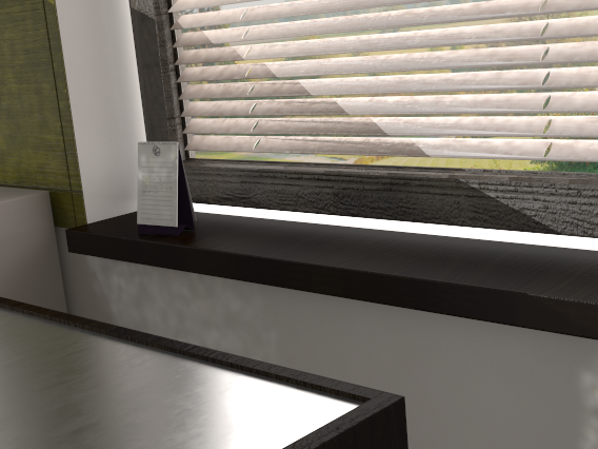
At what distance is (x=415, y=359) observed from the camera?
1408 millimetres

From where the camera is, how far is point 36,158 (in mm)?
1991

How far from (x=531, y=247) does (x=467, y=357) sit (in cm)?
20

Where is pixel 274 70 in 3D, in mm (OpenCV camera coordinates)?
(-46, -286, 1741)

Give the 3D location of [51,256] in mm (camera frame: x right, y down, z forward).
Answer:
(-528, 68, 1970)

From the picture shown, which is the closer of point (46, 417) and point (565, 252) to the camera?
point (46, 417)

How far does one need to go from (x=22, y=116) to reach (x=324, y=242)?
0.81m

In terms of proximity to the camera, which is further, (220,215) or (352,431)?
(220,215)

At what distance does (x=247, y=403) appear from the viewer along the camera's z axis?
0.63 m

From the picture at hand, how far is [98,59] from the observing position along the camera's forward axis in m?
1.91

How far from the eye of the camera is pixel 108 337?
0.79m

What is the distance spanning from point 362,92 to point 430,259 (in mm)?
356

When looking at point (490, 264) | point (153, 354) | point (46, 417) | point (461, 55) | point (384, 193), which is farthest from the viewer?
point (384, 193)

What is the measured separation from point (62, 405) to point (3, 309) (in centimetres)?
29

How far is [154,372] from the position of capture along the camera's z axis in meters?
0.70

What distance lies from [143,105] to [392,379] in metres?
0.85

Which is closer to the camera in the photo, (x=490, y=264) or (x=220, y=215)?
(x=490, y=264)

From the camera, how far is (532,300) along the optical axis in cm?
119

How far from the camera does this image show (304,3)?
1.67 meters

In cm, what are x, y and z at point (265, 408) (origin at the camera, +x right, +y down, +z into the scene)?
(-2, 12, 61)

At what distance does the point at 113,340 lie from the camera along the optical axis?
78cm

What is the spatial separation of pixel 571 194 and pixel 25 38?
116 cm

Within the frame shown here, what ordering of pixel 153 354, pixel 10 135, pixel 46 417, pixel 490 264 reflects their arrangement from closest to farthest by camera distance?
pixel 46 417, pixel 153 354, pixel 490 264, pixel 10 135
